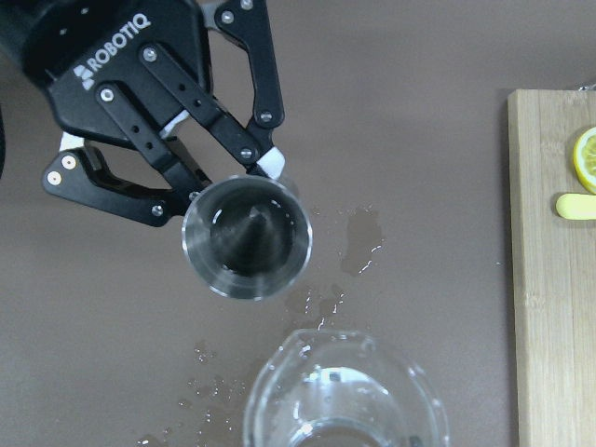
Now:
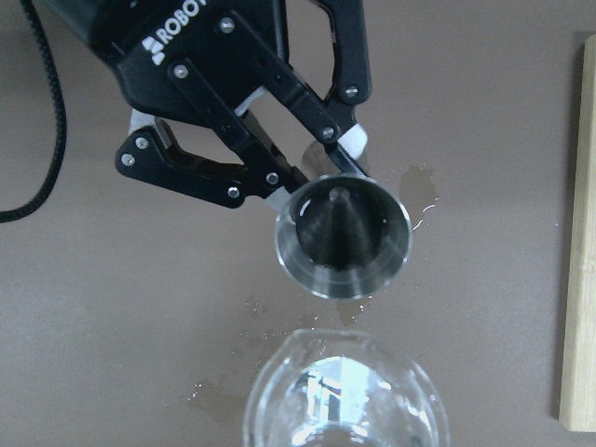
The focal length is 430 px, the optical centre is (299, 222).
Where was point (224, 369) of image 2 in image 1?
[171, 422]
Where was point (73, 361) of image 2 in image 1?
[7, 418]
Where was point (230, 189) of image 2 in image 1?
[154, 207]
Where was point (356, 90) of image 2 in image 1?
[270, 116]
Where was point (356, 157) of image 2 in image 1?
[275, 178]
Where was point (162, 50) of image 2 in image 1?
[92, 77]
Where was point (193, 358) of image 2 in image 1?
[137, 411]
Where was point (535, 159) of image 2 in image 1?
[473, 201]
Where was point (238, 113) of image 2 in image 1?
[163, 135]
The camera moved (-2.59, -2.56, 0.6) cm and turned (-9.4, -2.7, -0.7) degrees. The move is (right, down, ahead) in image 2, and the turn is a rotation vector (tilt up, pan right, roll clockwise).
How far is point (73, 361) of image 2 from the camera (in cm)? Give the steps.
In image 1: (7, 418)
Lens distortion: small
With the camera's turn undone = (7, 418) rotated by (9.4, 2.7, 0.7) degrees = (49, 331)
Disparity in y = 331 - 361 = -30 px
Pixels from centre = 331 - 222 = 109 px
Depth = (focal length * move down - pixels from centre * move ahead) / disparity = (430 * (-2.56) - 109 * 0.6) / (-30) = (-1100.8 - 65.4) / (-30) = -1166.2 / (-30) = 38.9 cm
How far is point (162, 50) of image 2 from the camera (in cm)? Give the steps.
In image 1: (92, 77)
Lens distortion: small
With the camera's turn undone = (92, 77) rotated by (9.4, 2.7, 0.7) degrees = (105, -5)
Disparity in x = 105 - 162 = -57 px
Pixels from centre = 105 - 299 = -194 px
Depth = (focal length * move right - pixels from centre * move ahead) / disparity = (430 * (-2.59) - (-194) * 0.6) / (-57) = (-1113.7 - (-116.4)) / (-57) = -997.3 / (-57) = 17.5 cm
